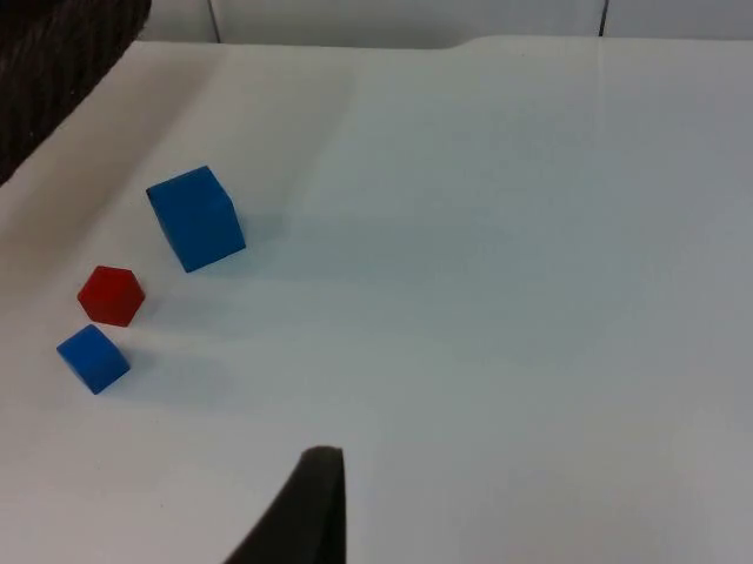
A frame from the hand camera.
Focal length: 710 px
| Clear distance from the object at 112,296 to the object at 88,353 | 2 cm |
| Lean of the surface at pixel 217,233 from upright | 1° |
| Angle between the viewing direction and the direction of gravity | 42° |
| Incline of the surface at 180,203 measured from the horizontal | 0° |
